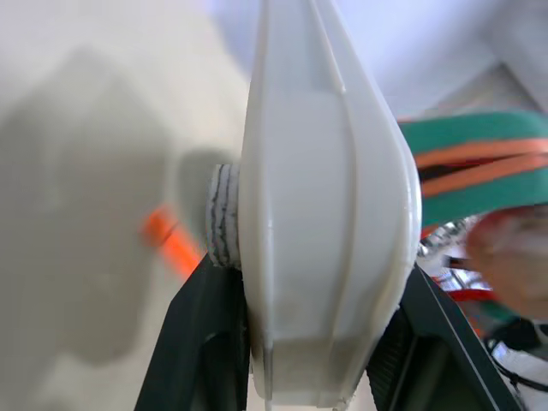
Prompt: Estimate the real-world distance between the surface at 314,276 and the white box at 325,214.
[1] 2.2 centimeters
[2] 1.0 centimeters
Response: [2]

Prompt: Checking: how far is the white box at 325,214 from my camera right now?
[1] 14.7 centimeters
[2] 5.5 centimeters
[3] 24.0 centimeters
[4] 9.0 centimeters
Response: [2]

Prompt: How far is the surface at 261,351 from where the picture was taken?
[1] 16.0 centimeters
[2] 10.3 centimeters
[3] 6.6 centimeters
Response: [3]

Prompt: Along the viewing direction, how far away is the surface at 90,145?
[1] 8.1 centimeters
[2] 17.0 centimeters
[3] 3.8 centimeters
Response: [2]

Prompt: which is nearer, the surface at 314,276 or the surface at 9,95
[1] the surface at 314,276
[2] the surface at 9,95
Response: [1]

